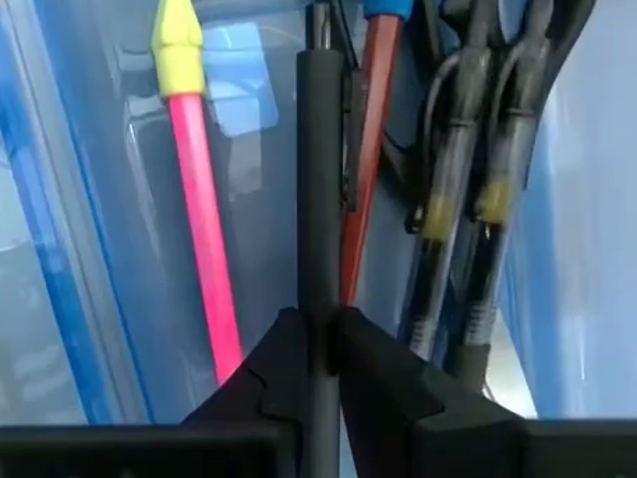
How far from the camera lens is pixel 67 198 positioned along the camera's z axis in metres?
0.114

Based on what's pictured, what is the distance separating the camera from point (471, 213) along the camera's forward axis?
120mm

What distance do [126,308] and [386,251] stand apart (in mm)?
75

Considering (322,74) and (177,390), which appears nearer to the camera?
(322,74)

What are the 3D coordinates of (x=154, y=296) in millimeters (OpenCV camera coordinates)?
(-46, 16, 122)

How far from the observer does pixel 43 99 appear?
112 millimetres

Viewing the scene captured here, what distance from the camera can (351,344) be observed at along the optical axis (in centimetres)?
8.8

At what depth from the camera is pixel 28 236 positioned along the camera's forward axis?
0.117 meters

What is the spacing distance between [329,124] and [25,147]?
0.079m

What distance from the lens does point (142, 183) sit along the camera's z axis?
0.388 feet

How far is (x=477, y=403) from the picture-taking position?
2.55 inches

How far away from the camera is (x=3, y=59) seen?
107 millimetres

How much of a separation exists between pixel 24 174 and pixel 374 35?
0.313 feet

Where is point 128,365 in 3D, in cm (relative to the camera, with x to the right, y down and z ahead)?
(-5.4, 3.6, 12.4)

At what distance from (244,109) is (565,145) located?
103 mm

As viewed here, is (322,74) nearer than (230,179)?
Yes

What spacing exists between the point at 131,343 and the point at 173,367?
0.045 feet

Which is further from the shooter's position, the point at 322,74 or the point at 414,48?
the point at 414,48

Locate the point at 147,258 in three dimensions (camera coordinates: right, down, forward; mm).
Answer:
(-48, 5, 121)

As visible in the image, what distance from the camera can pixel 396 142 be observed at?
12.7 centimetres
